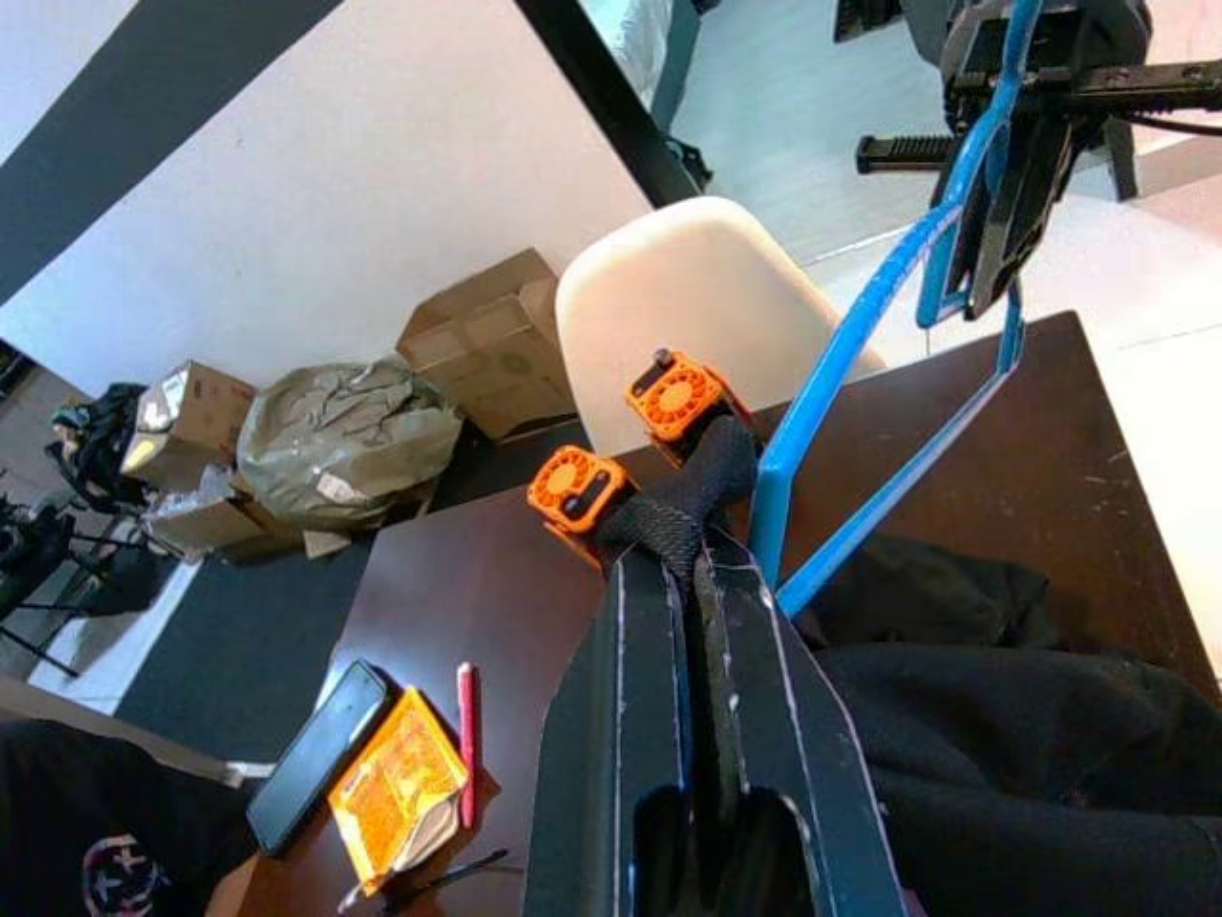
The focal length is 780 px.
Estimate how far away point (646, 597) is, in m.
0.09
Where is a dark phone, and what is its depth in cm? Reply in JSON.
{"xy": [354, 707], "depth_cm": 72.3}
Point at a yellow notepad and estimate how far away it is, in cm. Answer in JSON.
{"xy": [392, 801], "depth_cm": 62.2}
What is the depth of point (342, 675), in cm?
76.2
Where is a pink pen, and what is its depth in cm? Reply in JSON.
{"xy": [468, 679], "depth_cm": 66.3}
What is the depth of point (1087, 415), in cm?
49.1
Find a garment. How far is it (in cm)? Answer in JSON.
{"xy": [107, 831], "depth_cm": 75.4}
